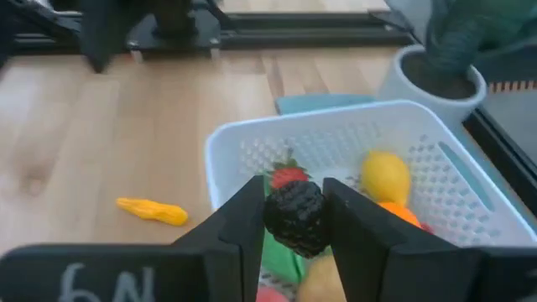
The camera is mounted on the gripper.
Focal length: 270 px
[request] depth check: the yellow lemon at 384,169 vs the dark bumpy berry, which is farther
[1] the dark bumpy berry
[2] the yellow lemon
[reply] [2]
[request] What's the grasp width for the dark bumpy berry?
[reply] 0.021 m
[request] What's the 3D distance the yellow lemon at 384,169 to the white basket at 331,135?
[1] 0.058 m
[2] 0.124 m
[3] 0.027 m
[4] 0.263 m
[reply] [1]
